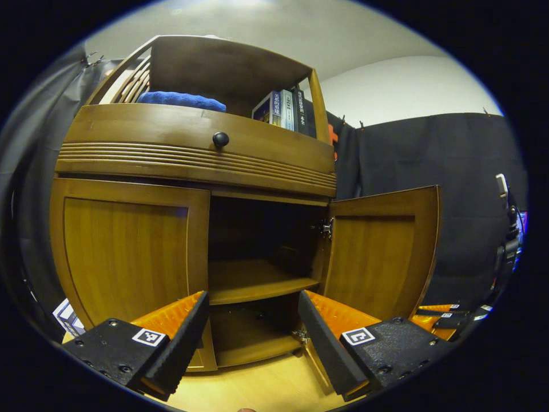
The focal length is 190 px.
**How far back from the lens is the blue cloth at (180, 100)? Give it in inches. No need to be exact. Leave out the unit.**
10

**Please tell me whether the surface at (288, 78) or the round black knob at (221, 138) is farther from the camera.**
surface at (288, 78)

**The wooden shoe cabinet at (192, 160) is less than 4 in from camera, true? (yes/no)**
No

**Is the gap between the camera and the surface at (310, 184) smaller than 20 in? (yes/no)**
Yes

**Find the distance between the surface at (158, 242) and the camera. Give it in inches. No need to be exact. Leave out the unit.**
9

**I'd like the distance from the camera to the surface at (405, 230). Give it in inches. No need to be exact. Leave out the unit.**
10

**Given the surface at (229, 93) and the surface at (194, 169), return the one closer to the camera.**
surface at (194, 169)

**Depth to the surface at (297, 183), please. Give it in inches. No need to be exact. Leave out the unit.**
13

